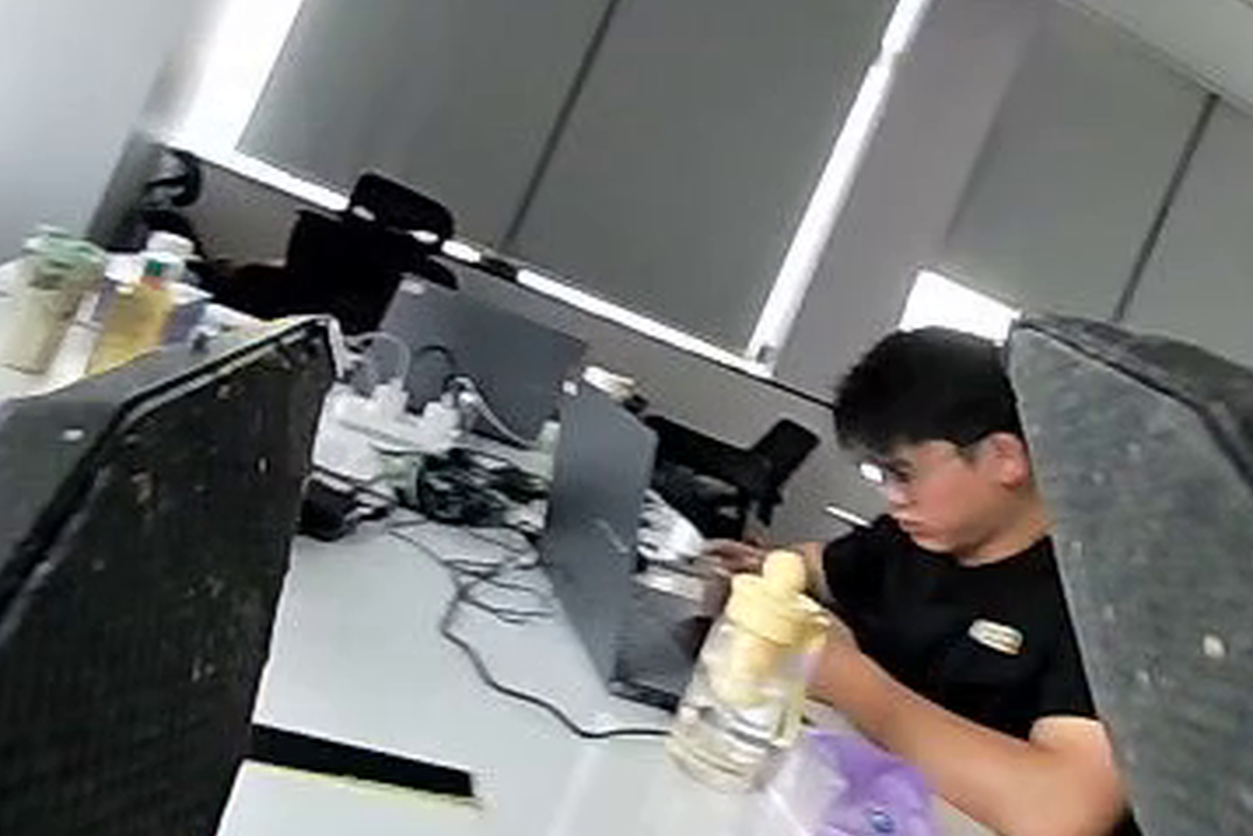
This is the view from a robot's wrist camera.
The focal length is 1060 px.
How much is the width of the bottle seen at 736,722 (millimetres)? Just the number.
82
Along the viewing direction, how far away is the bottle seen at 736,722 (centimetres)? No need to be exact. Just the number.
83
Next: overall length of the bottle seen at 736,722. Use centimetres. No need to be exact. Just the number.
19
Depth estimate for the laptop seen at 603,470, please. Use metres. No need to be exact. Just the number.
1.02
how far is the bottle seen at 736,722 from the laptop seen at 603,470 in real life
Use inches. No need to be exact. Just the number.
11
